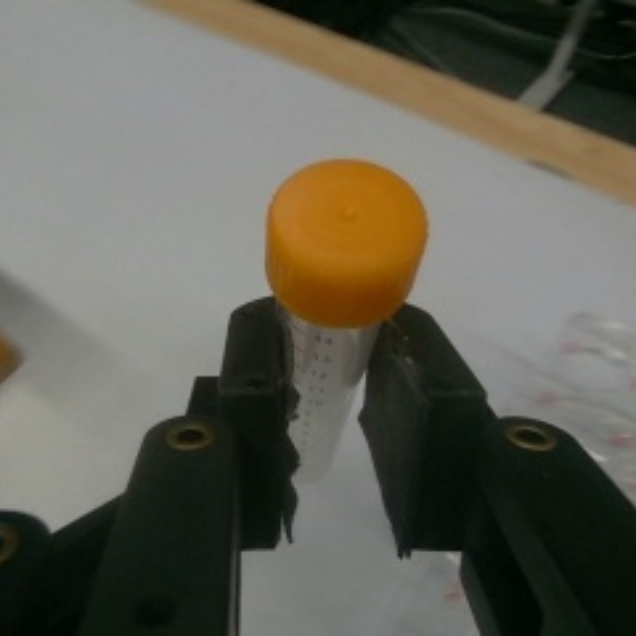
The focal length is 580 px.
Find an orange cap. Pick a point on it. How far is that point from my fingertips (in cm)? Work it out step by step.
Where the fingertips would meet: pixel (314, 351), depth ~ 11.2 cm
Orange cap: pixel (345, 218), depth ~ 5.9 cm
Forward = object depth - fingertip depth = 5.9 - 11.2 = -5.3 cm
Right of the fingertips ~ -0.1 cm
Down from the fingertips ~ -1.7 cm
Distance = sqrt(forward**2 + right**2 + down**2) = sqrt((-5.3)**2 + (-0.1)**2 + (-1.7)**2) = 5.6 cm
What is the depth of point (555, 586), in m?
0.05
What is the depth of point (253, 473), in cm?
7.8
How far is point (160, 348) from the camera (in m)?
0.28
